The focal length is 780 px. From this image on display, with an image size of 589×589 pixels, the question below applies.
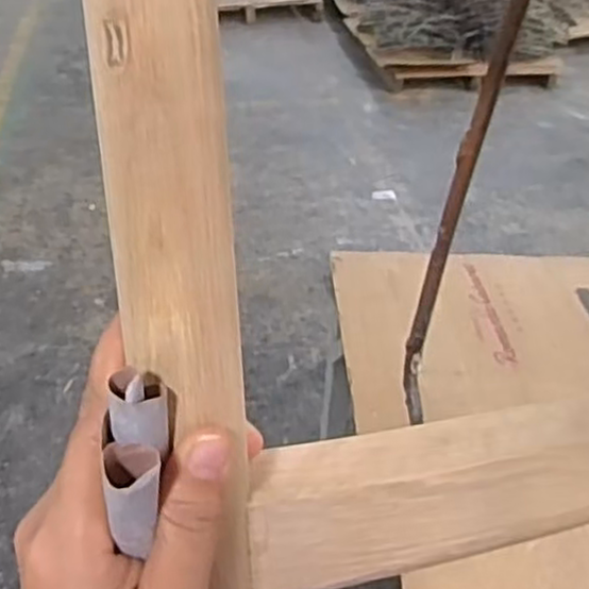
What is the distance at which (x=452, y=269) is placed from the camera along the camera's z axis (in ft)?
5.96

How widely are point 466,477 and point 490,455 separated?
0.01 metres

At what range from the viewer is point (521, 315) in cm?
167.4

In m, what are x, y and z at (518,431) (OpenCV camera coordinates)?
(0.090, 0.057, 0.330)

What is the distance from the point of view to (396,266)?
5.944 ft

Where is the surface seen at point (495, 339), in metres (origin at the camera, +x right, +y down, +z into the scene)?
(0.393, 0.093, 1.600)

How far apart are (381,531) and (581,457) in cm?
9.2

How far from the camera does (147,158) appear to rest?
0.665 feet

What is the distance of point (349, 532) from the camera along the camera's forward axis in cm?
29.8

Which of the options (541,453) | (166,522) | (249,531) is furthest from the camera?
(541,453)

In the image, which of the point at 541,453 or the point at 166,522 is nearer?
the point at 166,522

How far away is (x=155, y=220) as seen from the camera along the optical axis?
8.27 inches

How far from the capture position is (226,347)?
0.24 meters

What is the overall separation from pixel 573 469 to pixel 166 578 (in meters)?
0.19

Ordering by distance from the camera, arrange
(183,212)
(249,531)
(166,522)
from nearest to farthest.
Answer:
(183,212)
(166,522)
(249,531)

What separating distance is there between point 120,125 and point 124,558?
0.14 metres

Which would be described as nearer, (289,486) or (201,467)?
(201,467)

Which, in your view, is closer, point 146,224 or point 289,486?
point 146,224

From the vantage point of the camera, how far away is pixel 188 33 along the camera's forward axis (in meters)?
0.19

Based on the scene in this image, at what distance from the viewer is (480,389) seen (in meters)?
1.45

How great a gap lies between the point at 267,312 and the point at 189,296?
246.8 cm

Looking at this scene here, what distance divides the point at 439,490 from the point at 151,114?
190mm

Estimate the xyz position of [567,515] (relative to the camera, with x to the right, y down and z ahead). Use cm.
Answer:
(11.7, 9.7, 35.0)
